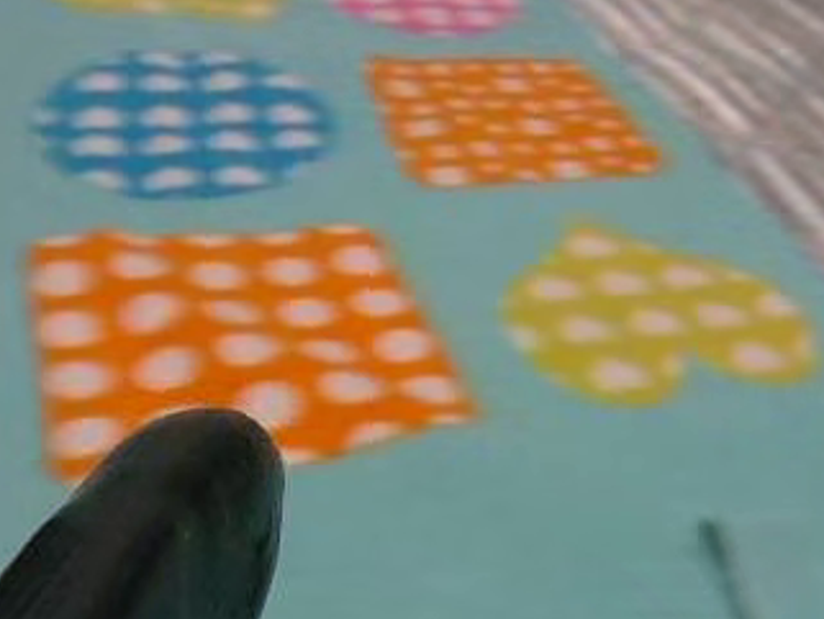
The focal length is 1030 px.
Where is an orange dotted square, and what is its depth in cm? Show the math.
Location: (296, 330)
Endpoints: (43, 359), (432, 328)
Size in the image = sqrt((432 - 43)^2 + (359 - 328)^2) = 390 px
Real size ≈ 13.6 cm
Distance = focal length * real size / size in the image = 1030 * 13.6 / 390 = 35.9 cm
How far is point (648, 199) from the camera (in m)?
0.50
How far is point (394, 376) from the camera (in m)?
0.37
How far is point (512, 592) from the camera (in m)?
0.30
